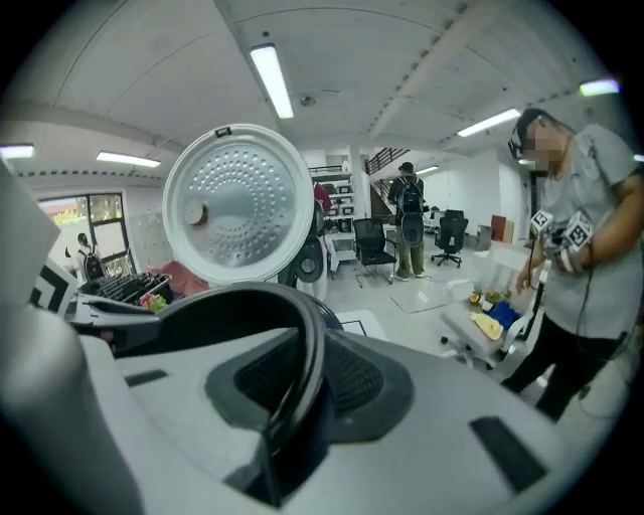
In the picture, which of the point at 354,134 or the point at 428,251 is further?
the point at 428,251

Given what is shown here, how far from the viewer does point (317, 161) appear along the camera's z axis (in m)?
3.55

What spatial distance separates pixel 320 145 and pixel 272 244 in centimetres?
359.1

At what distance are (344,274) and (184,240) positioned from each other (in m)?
2.59

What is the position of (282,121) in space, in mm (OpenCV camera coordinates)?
(-535, -2384, 2101)

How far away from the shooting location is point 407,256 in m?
2.01

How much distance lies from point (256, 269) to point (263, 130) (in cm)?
22.2

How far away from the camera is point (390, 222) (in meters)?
2.72

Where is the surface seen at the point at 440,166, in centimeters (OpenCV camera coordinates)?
(380.2, -272.5, 334.9)

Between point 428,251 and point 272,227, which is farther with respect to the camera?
point 428,251

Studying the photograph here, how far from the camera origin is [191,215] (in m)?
0.21

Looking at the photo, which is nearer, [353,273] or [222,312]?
[222,312]

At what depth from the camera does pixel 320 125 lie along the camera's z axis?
2393 mm

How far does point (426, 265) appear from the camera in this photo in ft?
8.64

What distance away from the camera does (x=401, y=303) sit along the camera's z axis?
1.70 meters

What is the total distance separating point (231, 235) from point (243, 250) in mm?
31

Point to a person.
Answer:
[573,272]

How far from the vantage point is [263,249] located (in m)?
0.24
